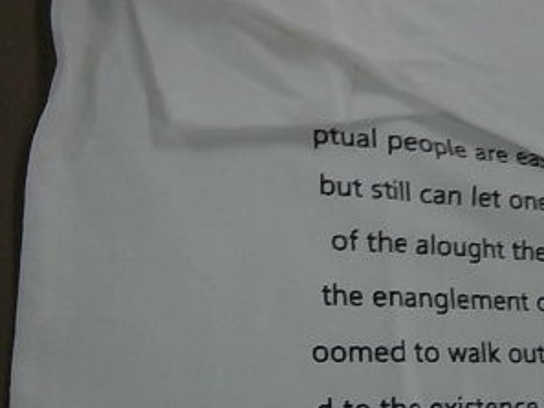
What's the spatial distance between the point at x=259, y=310 and the point at x=211, y=225? Report lengths in millimeters. Leave out the unit. 37
Pick the farther one: the point at x=134, y=379 or the point at x=488, y=15. point at x=488, y=15
I'm wondering how far the point at x=460, y=291 is from the point at x=198, y=24. Report lengths in millimeters. Leave out the unit. 152
Compute the depth of the point at x=211, y=225 in camera coordinates. Report lengths in millimeters. Leave out the unit. 326
For this image, determine the depth of the point at x=337, y=388. Report lengths in millimeters. Leave out the unit. 326
The point at x=198, y=24: more than 200 millimetres from the lens or not? (Y/N) Y
What's the z-distance of the point at x=460, y=291 from the camera? Report lengths in millimeters. Leave out the unit. 352
